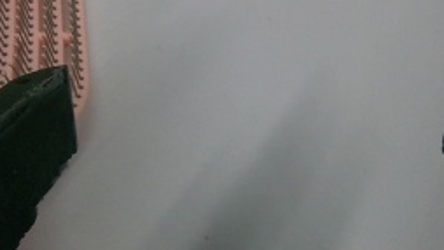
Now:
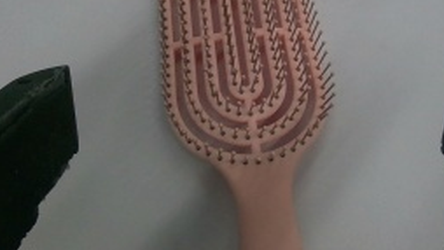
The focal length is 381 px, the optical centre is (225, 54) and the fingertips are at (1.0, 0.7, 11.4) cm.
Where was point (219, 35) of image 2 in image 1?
out of view
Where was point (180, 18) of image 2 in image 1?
out of view
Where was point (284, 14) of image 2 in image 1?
[51, 19]
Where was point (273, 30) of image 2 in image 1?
[36, 34]
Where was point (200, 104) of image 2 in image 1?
out of view
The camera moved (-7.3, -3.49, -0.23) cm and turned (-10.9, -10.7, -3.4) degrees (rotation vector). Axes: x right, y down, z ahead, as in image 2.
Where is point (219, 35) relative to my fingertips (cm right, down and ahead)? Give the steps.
Same point in image 1: out of view, so can't triangulate
Estimated depth ≈ 17.6 cm
Right of the camera = (x − centre x) × depth ÷ focal length = (219 − 225) × 17.6 ÷ 381 = -0.3 cm
Down from the camera = (y − centre y) × depth ÷ focal length = (35 − 54) × 17.6 ÷ 381 = -0.9 cm
Offset = (right, down, depth) − fingertips = (-0.3, -0.9, 17.6) − (1.0, 0.7, 11.4) = (-1.3, -1.6, 6.2) cm
Between the fingers? no
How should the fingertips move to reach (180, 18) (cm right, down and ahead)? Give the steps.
Same point in image 1: out of view, so can't triangulate
Estimated depth ≈ 18.4 cm
Right of the camera = (x − centre x) × depth ÷ focal length = (180 − 225) × 18.4 ÷ 381 = -2.2 cm
Down from the camera = (y − centre y) × depth ÷ focal length = (18 − 54) × 18.4 ÷ 381 = -1.7 cm
Offset = (right, down, depth) − fingertips = (-2.2, -1.7, 18.4) − (1.0, 0.7, 11.4) = (-3.2, -2.4, 7.0) cm
Between the fingers? no
